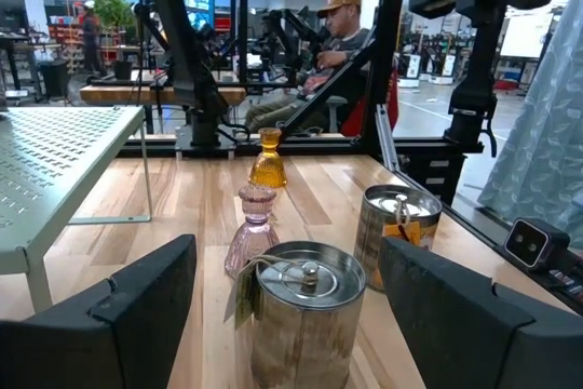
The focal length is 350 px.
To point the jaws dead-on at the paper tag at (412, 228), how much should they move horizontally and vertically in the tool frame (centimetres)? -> Right by 14.3 centimetres, then down by 9.3 centimetres
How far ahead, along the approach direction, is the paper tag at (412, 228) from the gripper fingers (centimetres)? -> About 22.1 centimetres
